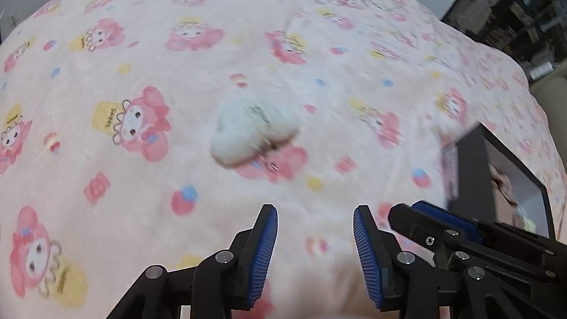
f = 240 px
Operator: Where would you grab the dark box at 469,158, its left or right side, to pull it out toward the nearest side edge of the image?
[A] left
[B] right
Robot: B
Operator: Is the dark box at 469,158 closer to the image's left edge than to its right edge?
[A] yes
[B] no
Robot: B
